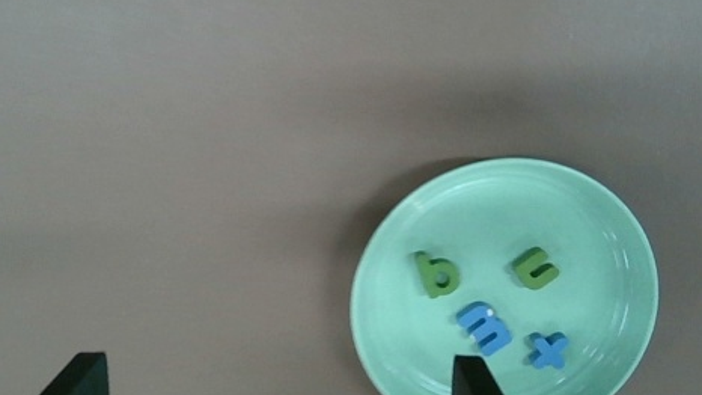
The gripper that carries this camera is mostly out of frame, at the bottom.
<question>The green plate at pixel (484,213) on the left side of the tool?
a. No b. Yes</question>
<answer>a</answer>
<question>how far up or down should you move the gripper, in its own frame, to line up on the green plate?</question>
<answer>12 millimeters up</answer>
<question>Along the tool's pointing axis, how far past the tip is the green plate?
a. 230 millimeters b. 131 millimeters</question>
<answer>a</answer>
